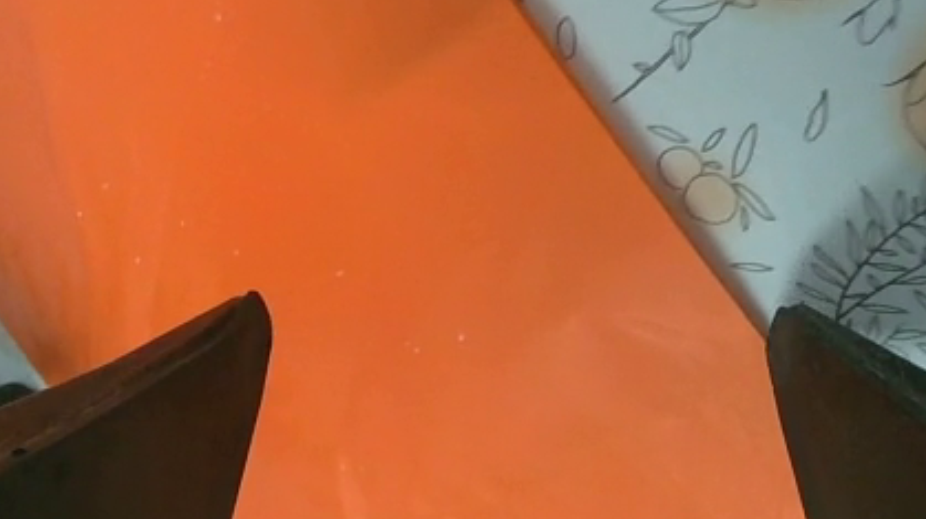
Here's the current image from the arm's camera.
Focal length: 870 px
Along the gripper's pointing direction, would the paper located at (x=146, y=124) lie beyond a 10 cm advance? -> no
So is the paper located at (x=146, y=124) left of the fingers, or right of them? -> left
